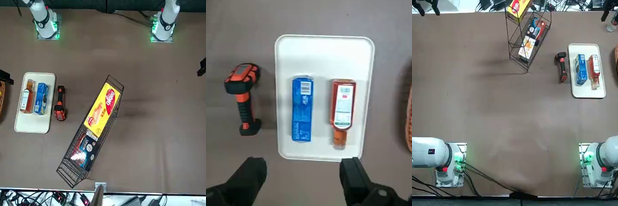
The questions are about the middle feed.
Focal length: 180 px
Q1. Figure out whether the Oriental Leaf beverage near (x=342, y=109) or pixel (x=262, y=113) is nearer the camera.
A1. Of pixel (x=262, y=113) and the Oriental Leaf beverage near (x=342, y=109), the lower depth value goes to the Oriental Leaf beverage near (x=342, y=109).

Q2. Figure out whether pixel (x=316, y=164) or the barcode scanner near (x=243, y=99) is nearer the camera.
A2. Of the barcode scanner near (x=243, y=99) and pixel (x=316, y=164), the lower depth value goes to the barcode scanner near (x=243, y=99).

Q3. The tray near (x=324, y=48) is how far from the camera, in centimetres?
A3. The camera sees the tray near (x=324, y=48) at a depth of 47.6 centimetres.

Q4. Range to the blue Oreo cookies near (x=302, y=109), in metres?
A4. From where the picture was taken, the blue Oreo cookies near (x=302, y=109) is about 0.470 metres away.

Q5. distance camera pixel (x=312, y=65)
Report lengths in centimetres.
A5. The camera sees pixel (x=312, y=65) at a depth of 49.1 centimetres.

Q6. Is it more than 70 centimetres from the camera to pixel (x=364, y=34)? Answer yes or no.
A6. no

